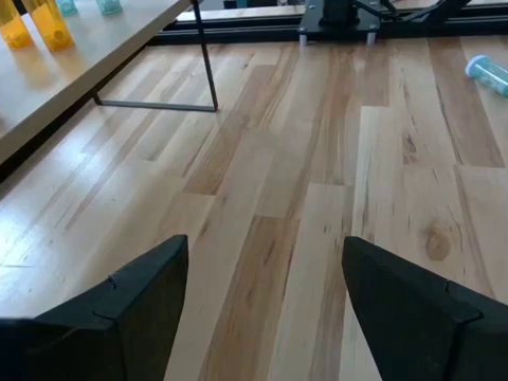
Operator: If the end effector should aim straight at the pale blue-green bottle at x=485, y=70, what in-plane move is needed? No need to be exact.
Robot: right by 28 centimetres, then up by 6 centimetres
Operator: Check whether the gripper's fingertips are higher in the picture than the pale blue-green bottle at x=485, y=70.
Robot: no
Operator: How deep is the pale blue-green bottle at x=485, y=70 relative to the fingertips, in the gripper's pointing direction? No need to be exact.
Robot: around 34 centimetres
